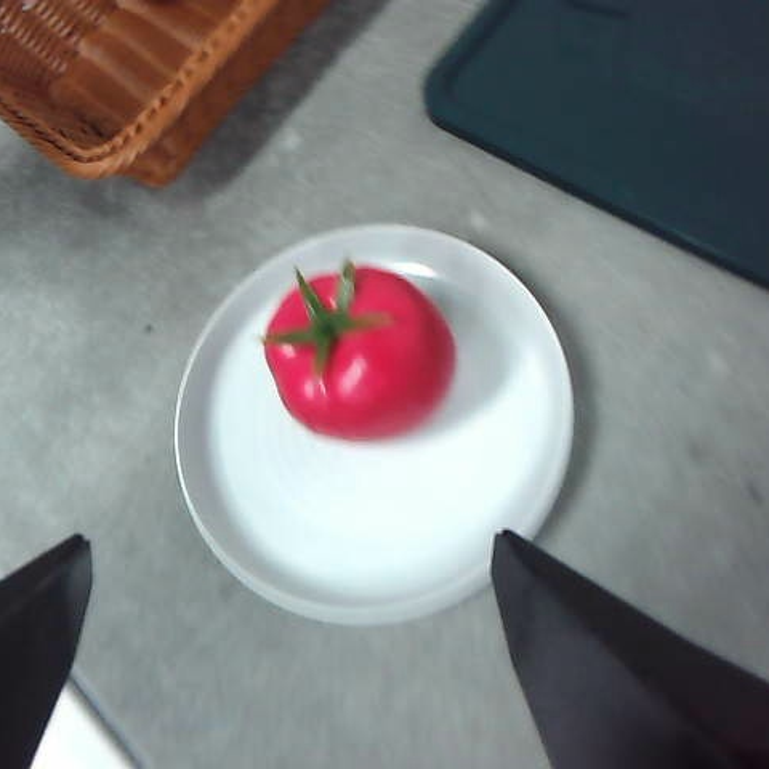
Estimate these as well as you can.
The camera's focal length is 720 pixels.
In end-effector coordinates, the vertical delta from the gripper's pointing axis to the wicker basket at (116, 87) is eight centimetres up.
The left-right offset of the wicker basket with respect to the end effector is eleven centimetres to the left.
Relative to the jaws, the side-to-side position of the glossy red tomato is three centimetres to the right.
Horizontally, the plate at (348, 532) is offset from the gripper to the right.
